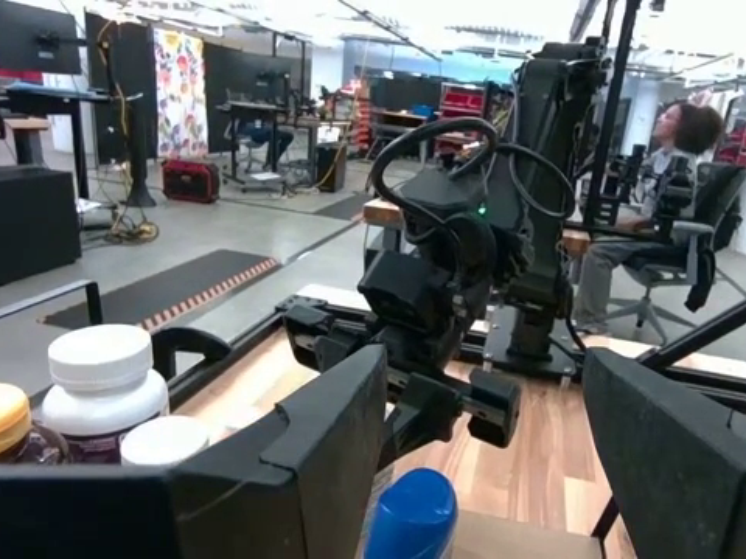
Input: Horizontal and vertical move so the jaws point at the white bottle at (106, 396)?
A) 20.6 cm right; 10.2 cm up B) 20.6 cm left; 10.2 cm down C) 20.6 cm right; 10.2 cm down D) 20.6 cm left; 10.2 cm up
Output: B)
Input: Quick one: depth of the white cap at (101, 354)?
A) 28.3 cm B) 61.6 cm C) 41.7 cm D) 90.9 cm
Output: A)
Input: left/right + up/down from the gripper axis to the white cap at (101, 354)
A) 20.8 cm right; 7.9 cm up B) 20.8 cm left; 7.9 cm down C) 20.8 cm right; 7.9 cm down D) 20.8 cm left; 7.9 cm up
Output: B)
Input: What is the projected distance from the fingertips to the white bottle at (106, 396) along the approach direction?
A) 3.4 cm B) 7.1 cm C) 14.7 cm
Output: C)
